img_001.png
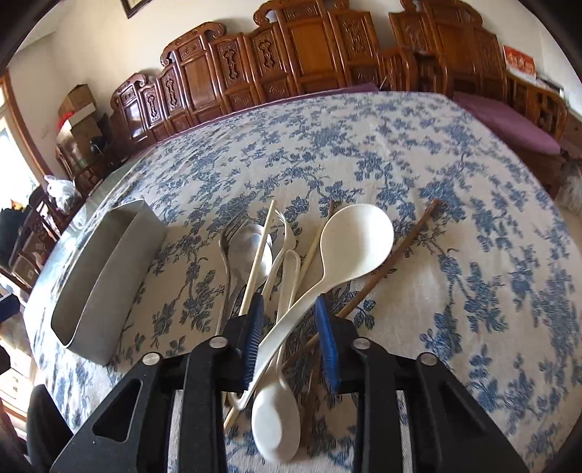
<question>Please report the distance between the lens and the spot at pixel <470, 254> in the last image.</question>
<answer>0.139 m.</answer>
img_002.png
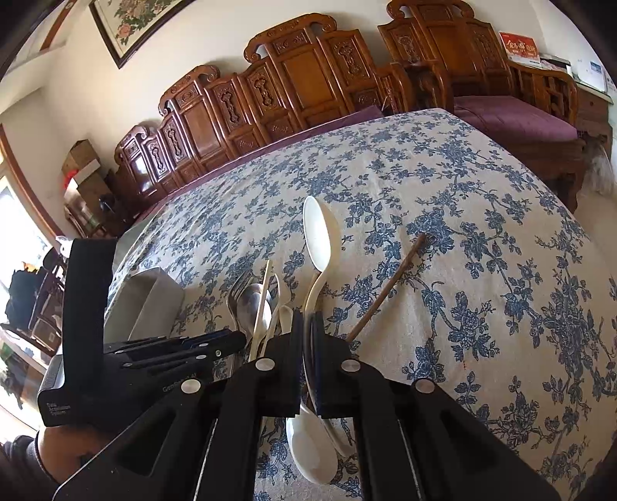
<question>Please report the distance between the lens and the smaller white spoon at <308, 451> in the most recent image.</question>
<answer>0.113 m.</answer>
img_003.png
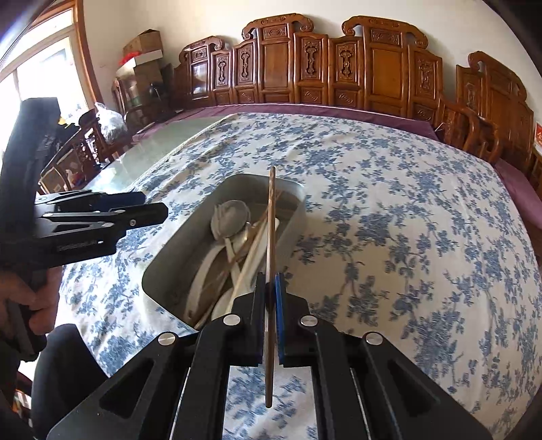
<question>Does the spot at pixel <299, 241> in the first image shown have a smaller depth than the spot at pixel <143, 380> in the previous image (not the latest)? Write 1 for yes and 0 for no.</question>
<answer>0</answer>
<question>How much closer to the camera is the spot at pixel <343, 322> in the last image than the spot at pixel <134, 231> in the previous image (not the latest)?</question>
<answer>0.592 m.</answer>
